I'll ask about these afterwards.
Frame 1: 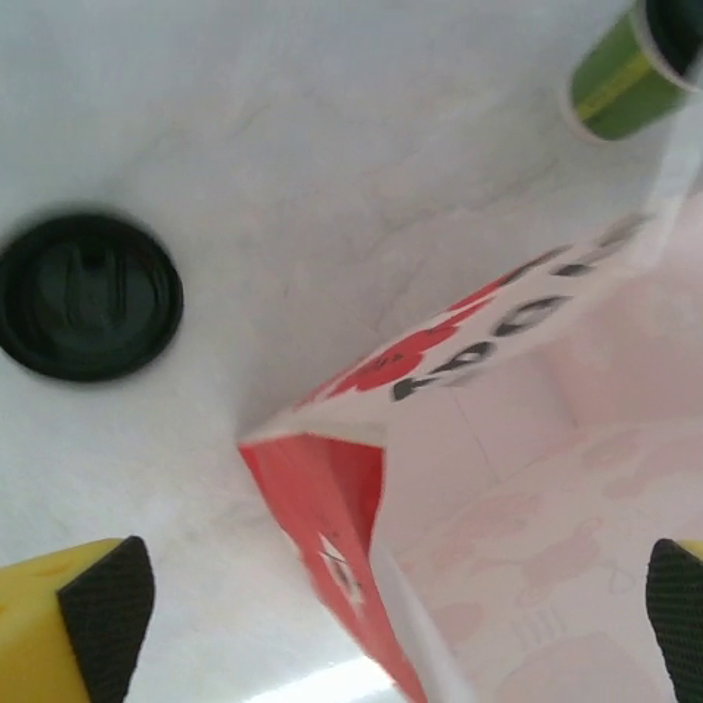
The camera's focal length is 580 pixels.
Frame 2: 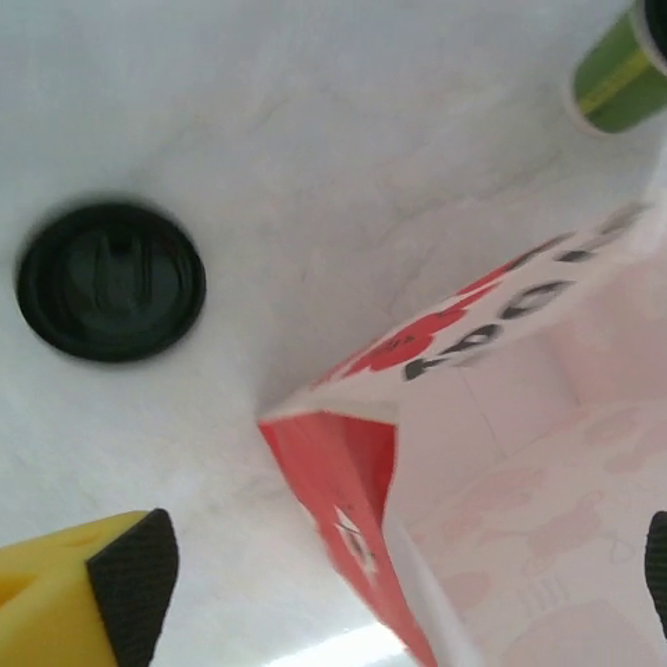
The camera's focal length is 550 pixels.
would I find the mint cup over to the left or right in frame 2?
right
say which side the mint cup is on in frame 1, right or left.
right
